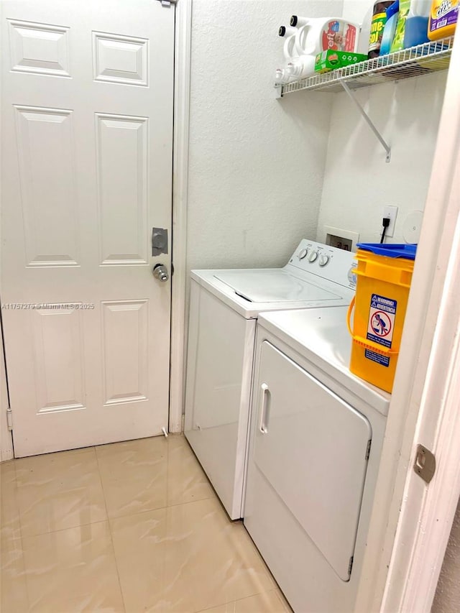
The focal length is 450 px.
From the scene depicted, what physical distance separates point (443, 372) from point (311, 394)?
66 centimetres

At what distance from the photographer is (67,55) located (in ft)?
5.96

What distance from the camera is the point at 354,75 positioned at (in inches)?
67.2

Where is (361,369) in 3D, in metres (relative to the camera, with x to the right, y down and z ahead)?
(0.33, 0.16, 1.13)

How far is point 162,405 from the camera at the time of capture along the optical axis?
2398 millimetres

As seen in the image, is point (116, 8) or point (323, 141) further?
point (323, 141)

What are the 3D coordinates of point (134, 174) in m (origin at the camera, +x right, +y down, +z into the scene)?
(-0.43, -0.60, 2.03)

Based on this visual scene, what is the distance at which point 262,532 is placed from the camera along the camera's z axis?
5.52ft

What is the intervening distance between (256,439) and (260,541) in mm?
393

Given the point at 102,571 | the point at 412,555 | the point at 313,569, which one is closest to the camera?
the point at 412,555

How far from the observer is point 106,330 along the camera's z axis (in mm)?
2176

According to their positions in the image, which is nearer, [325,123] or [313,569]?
[313,569]

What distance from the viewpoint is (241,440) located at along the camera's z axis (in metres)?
1.75

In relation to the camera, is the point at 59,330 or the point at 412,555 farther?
the point at 59,330

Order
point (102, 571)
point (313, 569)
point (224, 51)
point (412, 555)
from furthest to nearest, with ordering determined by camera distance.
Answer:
point (224, 51) → point (102, 571) → point (313, 569) → point (412, 555)

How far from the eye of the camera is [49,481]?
6.73ft

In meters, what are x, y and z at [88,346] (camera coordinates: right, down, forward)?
(-0.68, 0.19, 2.16)

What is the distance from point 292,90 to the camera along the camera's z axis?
2088mm

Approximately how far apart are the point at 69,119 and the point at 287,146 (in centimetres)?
104

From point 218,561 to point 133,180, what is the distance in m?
1.62

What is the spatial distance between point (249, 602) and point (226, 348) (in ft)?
2.93

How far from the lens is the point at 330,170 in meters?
2.32

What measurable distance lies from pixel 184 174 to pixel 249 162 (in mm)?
347
